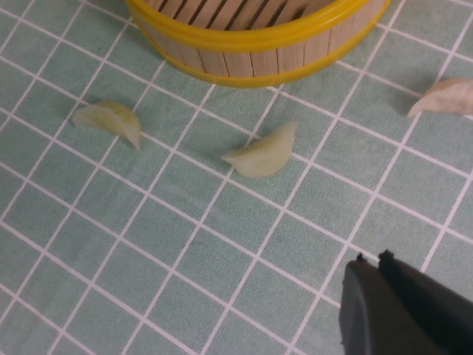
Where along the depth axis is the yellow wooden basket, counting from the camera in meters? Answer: Approx. 0.290 meters.
